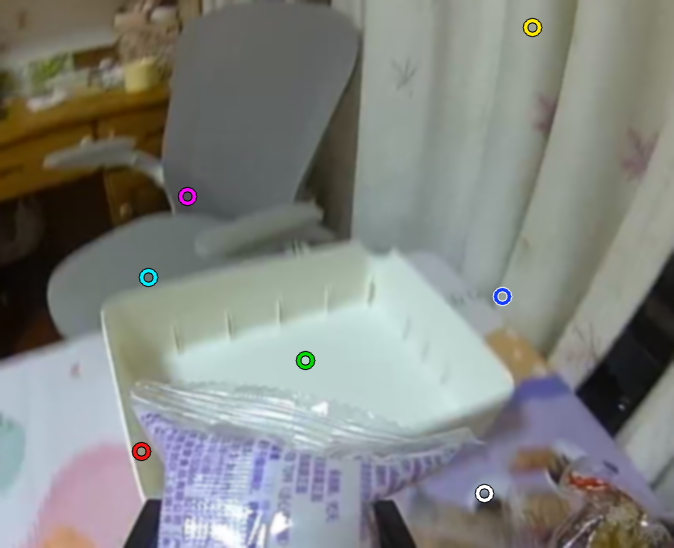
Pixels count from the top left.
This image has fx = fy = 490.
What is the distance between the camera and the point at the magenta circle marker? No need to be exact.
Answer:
109 centimeters
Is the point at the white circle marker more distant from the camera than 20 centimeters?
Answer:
yes
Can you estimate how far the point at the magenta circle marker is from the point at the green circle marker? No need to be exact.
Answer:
71 centimeters
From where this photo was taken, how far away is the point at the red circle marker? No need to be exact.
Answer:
31 centimeters
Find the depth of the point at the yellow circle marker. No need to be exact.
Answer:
46 centimeters
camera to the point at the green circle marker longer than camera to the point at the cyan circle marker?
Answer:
no
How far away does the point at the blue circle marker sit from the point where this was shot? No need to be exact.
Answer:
62 centimeters
